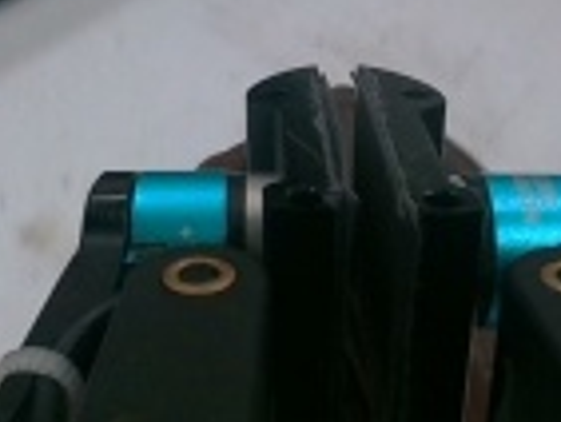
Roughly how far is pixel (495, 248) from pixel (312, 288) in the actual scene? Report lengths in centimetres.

1.9 centimeters

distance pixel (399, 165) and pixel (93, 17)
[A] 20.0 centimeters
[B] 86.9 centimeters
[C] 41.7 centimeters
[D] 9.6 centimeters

A

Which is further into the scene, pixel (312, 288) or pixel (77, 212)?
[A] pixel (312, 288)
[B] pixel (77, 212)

B

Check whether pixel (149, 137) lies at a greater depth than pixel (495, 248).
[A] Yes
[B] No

A

